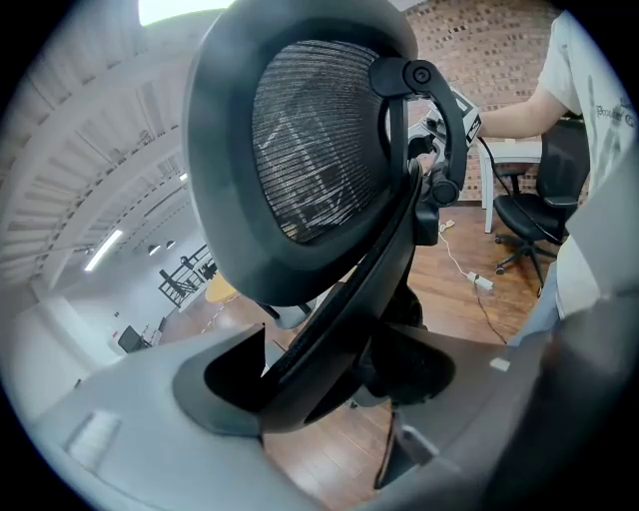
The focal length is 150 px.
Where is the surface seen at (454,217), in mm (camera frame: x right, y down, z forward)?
(1584, -422, 1404)

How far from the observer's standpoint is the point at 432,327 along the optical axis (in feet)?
2.755

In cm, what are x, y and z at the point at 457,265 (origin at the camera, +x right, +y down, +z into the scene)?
(117.5, 11.4, 102.3)

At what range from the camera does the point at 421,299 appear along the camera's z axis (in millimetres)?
1019

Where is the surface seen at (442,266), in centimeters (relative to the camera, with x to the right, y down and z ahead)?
(107.4, 12.5, 110.7)

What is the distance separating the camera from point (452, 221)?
1378mm

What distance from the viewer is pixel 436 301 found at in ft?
3.100

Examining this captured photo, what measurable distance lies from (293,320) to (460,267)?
164.6 centimetres

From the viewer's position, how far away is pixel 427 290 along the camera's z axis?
104.3 cm

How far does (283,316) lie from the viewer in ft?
5.200

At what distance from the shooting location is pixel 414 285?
1136 mm

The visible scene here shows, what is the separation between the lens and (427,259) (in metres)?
1.243

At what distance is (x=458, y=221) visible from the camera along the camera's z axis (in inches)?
52.43

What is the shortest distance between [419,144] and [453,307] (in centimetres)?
114.9
